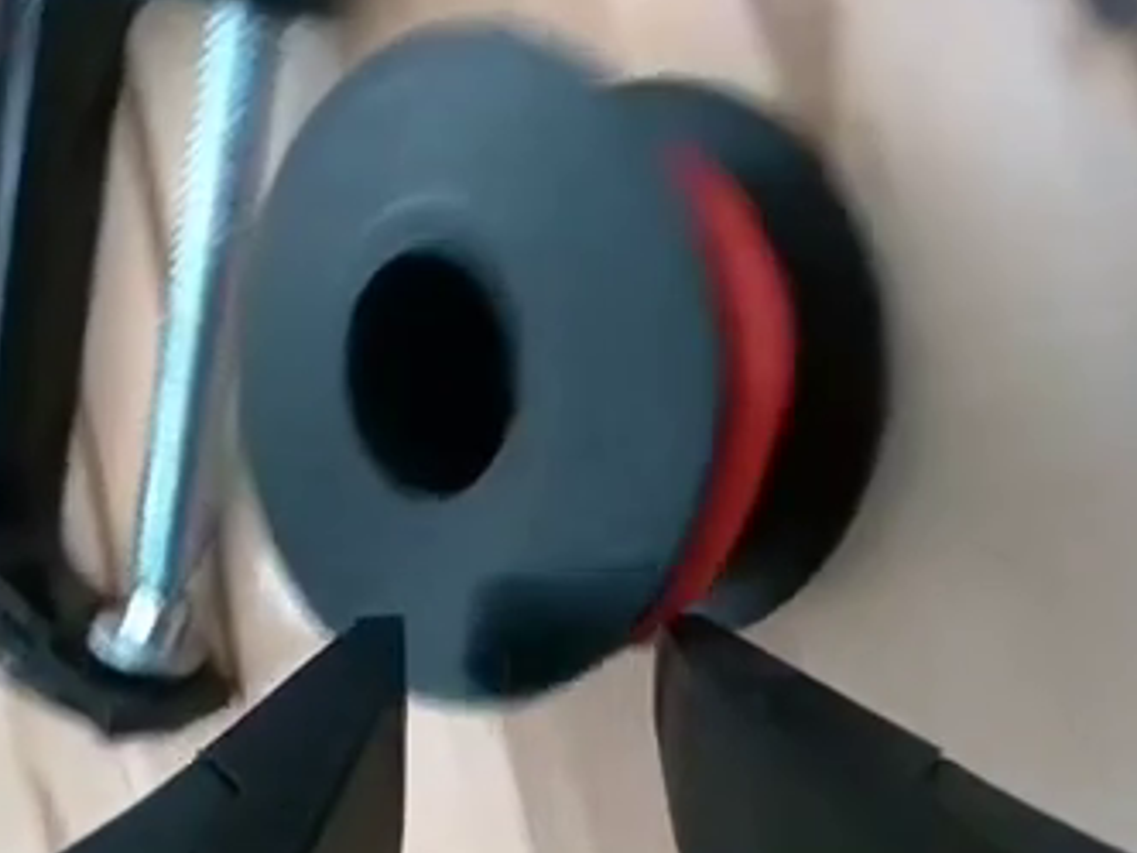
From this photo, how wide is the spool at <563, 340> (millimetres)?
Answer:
72 mm
